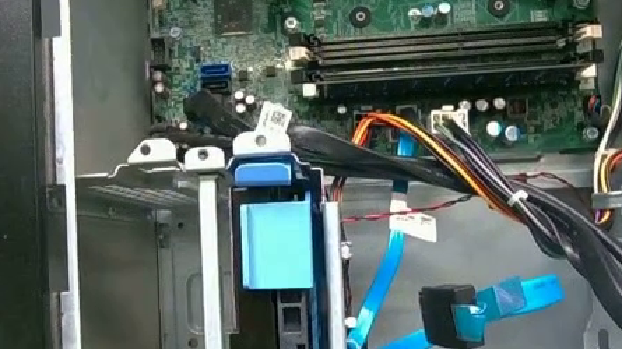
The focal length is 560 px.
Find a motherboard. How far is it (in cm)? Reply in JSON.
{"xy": [337, 3], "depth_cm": 30.9}
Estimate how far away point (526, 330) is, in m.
0.311
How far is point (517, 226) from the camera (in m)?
0.313
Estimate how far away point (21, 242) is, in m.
0.157
